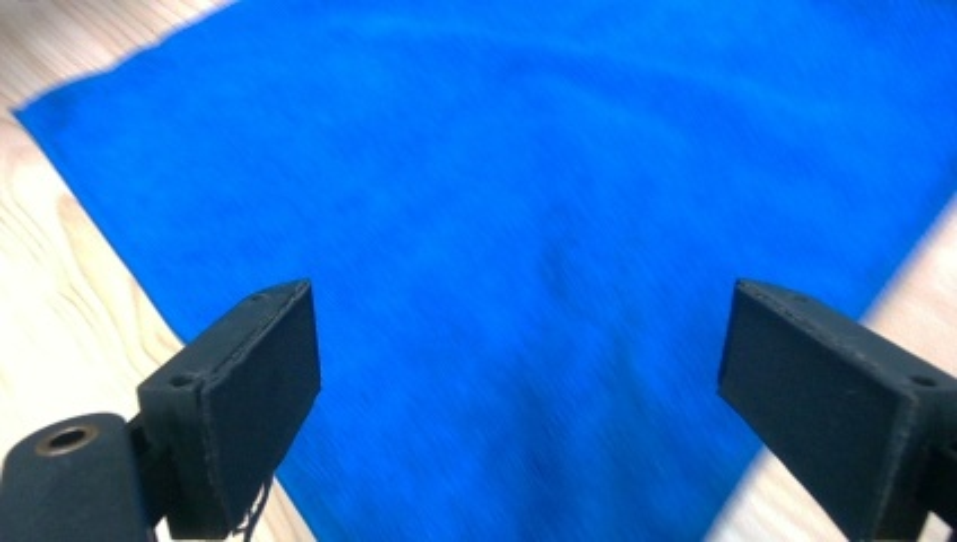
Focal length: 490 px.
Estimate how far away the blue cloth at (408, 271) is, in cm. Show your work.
Physical span: about 24.4 cm
Opposite edges: (134, 271), (894, 271)
Apparent span = 894 - 134 = 760 px
Depth = focal length * physical span / apparent span = 490 * 24.4 / 760 = 15.7 cm
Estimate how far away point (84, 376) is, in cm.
14.9
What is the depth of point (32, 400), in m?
0.147
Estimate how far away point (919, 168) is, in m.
0.165
